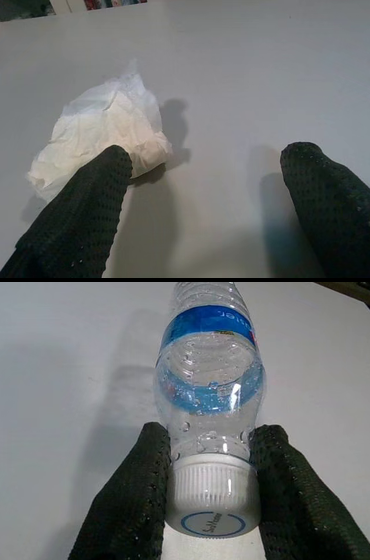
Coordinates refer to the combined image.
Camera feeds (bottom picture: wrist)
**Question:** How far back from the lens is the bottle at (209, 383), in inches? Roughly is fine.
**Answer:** 4 inches.

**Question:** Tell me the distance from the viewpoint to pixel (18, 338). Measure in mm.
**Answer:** 198 millimeters.

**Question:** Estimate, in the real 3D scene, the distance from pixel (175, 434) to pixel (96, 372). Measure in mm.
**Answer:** 128 millimeters.

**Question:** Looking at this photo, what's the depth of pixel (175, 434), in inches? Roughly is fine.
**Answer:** 4 inches.

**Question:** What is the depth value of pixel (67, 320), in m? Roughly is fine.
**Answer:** 0.23 meters.

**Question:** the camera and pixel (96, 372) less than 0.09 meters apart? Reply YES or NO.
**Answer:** NO.

